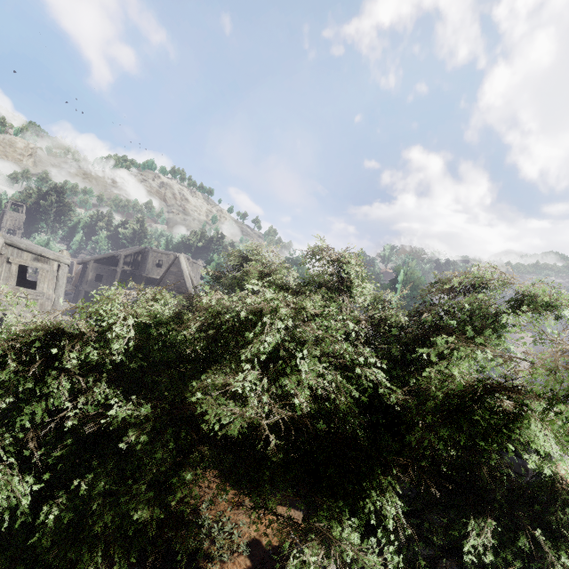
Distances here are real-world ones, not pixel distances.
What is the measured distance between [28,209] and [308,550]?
99.5 metres

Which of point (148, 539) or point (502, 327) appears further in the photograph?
point (148, 539)

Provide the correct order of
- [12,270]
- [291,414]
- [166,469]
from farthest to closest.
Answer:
[12,270] > [166,469] > [291,414]

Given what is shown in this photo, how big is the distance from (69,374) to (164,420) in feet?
5.39

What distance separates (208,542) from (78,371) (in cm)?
713

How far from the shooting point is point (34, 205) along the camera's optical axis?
245 feet

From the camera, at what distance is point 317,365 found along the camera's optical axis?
4027 millimetres

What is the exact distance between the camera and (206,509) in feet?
31.0

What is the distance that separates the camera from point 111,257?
34750mm

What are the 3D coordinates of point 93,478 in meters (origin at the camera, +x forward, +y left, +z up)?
(3.89, 2.61, -2.65)

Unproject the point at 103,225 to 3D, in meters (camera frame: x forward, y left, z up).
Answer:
(77.38, 49.21, 16.08)

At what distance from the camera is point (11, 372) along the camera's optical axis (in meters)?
3.77

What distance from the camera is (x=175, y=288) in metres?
21.9

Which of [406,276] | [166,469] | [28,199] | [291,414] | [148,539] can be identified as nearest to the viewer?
[291,414]

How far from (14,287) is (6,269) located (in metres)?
0.77

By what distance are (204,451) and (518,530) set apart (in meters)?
4.93

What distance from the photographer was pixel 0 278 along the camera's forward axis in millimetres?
11625

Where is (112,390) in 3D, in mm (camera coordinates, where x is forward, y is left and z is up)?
(4531, 2740, -1692)

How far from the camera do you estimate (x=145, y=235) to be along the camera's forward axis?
222 ft

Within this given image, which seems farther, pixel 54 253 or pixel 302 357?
pixel 54 253

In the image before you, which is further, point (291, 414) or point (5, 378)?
point (5, 378)

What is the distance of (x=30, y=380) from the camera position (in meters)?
3.80

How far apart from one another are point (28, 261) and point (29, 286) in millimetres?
4844
